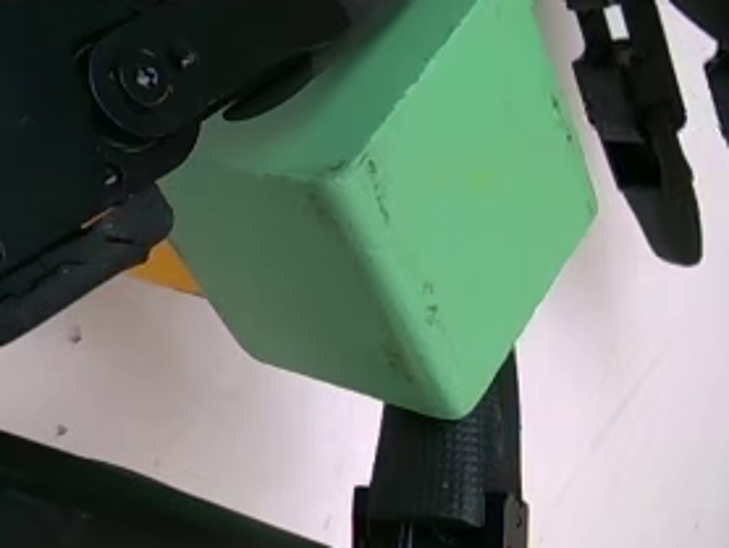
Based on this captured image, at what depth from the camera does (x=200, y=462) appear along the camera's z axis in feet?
1.043

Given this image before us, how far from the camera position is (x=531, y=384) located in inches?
18.02

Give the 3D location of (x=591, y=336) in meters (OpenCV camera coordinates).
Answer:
(0.105, 0.030, 0.491)

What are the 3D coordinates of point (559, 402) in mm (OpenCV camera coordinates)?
(89, 59, 482)

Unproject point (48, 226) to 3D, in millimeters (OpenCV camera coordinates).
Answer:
(-26, -4, 84)

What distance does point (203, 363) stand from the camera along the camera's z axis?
1.023 ft

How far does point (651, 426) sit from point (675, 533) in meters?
0.089

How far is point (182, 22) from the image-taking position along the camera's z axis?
0.092 m

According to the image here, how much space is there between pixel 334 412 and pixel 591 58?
146 millimetres

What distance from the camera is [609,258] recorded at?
49.0 centimetres

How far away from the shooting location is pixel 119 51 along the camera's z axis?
0.286ft

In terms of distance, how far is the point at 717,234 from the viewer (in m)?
0.573

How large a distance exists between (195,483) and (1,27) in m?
0.253

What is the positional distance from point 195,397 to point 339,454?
0.077 metres

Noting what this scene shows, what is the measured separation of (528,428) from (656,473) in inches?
5.74

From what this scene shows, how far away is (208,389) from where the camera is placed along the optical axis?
12.40 inches

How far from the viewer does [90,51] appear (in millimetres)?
86
